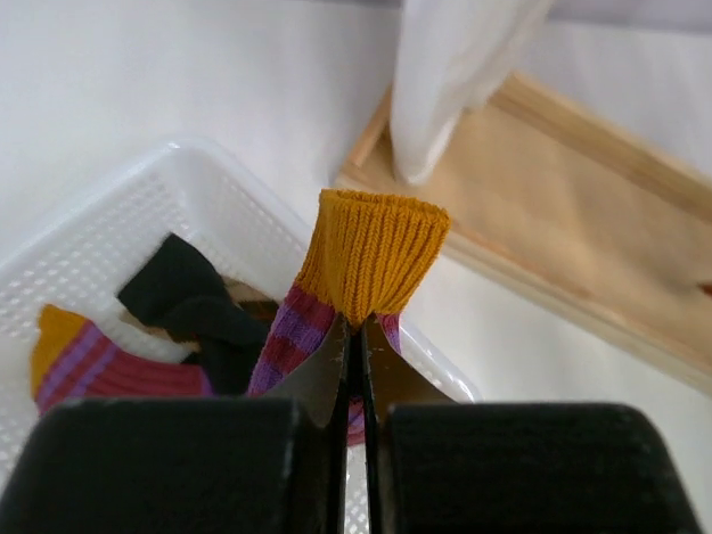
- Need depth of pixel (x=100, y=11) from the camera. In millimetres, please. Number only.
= 493
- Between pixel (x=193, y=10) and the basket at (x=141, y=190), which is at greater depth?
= pixel (x=193, y=10)
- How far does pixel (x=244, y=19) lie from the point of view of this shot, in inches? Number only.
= 20.8
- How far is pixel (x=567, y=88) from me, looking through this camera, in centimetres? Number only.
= 60.1
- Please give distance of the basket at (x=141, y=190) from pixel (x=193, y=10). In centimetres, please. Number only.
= 28.4
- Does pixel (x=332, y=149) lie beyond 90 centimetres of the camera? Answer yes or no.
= no
